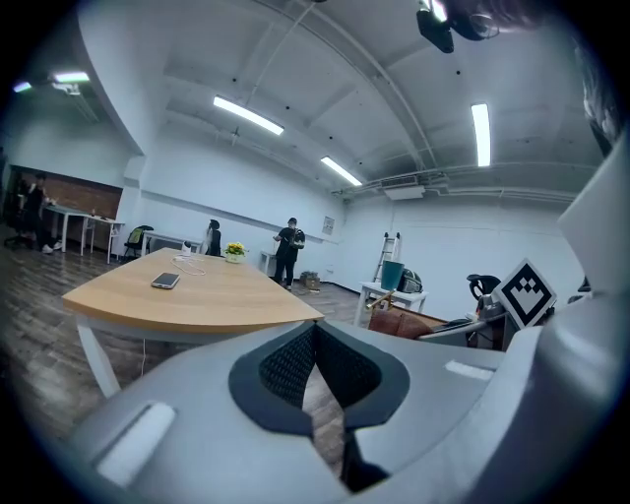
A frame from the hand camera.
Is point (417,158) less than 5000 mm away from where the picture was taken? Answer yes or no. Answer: Yes
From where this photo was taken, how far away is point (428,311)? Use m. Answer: About 2.741 m from the camera.
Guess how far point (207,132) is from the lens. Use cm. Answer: 233.7 cm from the camera.
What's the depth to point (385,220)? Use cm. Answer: Around 398.5 cm.
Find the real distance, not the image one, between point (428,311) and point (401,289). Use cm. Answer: Looks like 239.8 cm.
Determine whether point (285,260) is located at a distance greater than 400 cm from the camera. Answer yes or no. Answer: No
